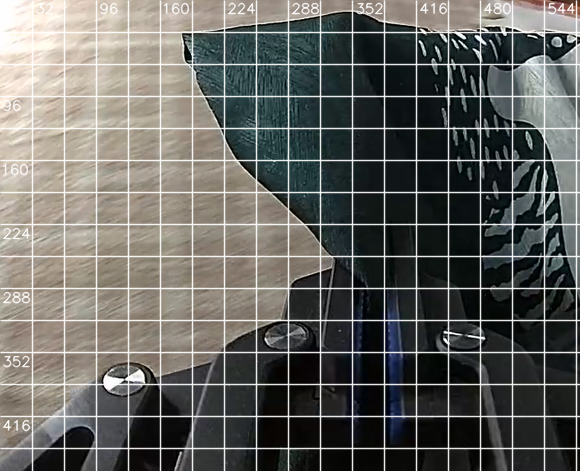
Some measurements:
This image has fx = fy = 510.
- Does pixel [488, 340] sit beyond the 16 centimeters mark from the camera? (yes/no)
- No
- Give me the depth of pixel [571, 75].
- Pixel [571, 75] appears at a camera distance of 15 centimeters.
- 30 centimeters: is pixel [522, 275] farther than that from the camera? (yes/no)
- No
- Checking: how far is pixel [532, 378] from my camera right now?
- In this image, the depth of pixel [532, 378] is roughly 7 centimeters.
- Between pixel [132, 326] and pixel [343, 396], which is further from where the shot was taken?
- Given pixel [343, 396] and pixel [132, 326], the farther one from the lens is pixel [132, 326].
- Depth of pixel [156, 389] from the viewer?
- The depth at pixel [156, 389] is 8 centimeters.
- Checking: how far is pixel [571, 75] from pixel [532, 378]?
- distance from pixel [571, 75] to pixel [532, 378] is roughly 13 centimeters
